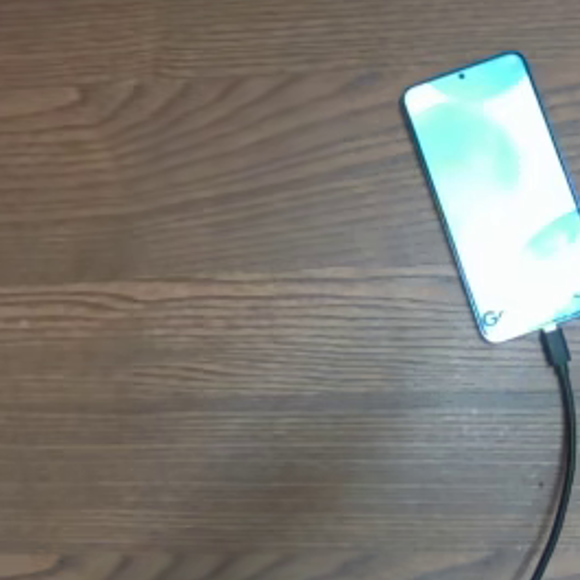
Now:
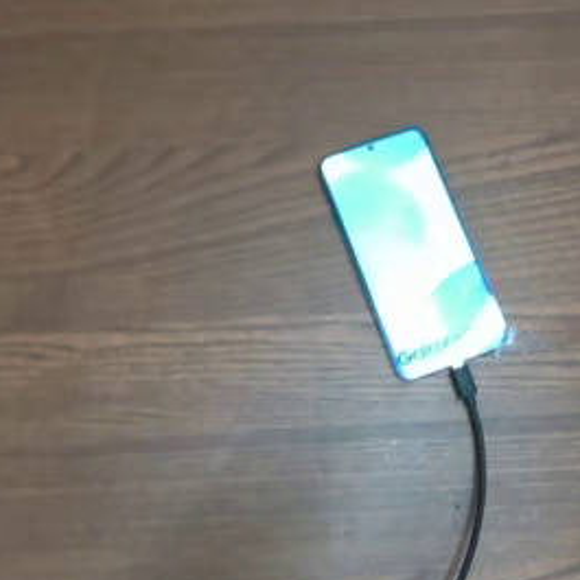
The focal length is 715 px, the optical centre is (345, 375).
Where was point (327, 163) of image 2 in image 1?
[411, 94]
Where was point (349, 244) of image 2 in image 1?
[432, 187]
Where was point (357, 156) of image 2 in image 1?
[446, 86]
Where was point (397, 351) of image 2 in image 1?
[481, 310]
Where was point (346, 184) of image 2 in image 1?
[432, 119]
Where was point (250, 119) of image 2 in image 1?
[326, 42]
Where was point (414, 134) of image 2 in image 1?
[513, 60]
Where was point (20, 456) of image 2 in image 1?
[83, 410]
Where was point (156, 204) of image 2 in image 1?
[222, 141]
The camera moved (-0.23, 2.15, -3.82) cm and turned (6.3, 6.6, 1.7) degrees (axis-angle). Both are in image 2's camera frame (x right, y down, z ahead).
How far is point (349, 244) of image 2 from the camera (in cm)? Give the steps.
In image 1: (432, 187)
Lens distortion: small
With the camera's turn undone = (432, 187) rotated by (-6.3, -6.6, -1.7) degrees = (344, 269)
Shift in y = 269 - 244 = 25 px
Pixels from centre = 269 - 375 = -106 px
Depth = (focal length * move down - pixels from centre * move ahead) / shift = (715 * 2.15 - (-106) * (-3.82)) / 25 = (1537.25 - 404.92) / 25 = 1132.33 / 25 = 45.3 cm
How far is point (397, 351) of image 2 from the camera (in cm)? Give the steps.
In image 1: (481, 310)
Lens distortion: small
With the camera's turn undone = (481, 310) rotated by (-6.3, -6.6, -1.7) degrees = (396, 387)
Shift in y = 387 - 351 = 36 px
Pixels from centre = 387 - 375 = 12 px
Depth = (focal length * move down - pixels from centre * move ahead) / shift = (715 * 2.15 - 12 * (-3.82)) / 36 = (1537.25 - (-45.84)) / 36 = 1583.09 / 36 = 44.0 cm
